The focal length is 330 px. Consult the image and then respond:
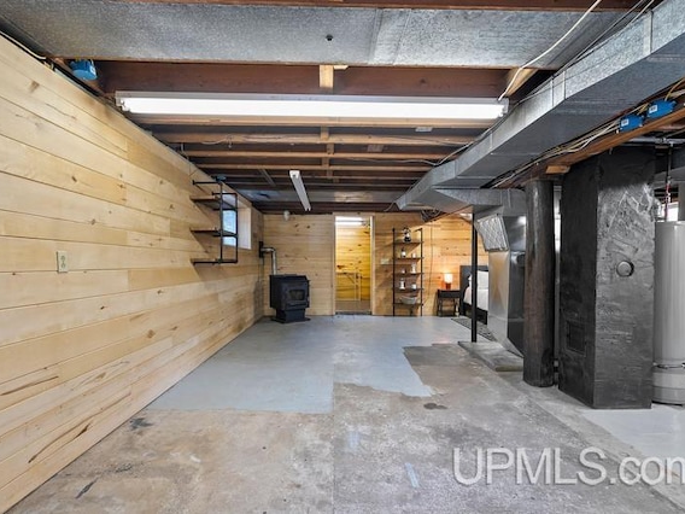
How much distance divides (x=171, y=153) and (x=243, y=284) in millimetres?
2593

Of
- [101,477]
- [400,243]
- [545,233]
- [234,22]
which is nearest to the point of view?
[234,22]

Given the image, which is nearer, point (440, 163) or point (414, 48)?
point (414, 48)

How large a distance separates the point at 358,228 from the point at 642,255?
6792mm

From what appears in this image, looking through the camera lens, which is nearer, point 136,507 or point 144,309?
point 136,507

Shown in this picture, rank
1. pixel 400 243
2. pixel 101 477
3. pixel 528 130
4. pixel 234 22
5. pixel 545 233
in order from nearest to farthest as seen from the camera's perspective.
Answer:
1. pixel 234 22
2. pixel 101 477
3. pixel 528 130
4. pixel 545 233
5. pixel 400 243

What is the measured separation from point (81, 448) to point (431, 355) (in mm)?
3373

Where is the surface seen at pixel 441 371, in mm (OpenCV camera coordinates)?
(1022, 1175, 3468)

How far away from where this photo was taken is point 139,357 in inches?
95.1

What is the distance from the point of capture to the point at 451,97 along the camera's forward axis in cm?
209

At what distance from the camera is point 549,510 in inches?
60.4

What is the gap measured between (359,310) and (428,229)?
8.05ft

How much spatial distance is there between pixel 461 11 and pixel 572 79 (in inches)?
27.8

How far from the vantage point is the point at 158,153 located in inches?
108

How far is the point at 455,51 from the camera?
1584 mm

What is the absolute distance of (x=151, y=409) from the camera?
8.09 feet

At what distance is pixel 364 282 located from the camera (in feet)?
30.9

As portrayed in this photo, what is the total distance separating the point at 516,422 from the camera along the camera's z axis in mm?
2356

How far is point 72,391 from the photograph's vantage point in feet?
5.97

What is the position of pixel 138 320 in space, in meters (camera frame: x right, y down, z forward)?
(-1.49, 0.46, 2.39)

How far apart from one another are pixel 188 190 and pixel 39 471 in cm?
245

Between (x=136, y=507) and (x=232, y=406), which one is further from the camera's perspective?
(x=232, y=406)

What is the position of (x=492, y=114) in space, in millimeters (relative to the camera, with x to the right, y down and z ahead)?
(969, -926, 2184)
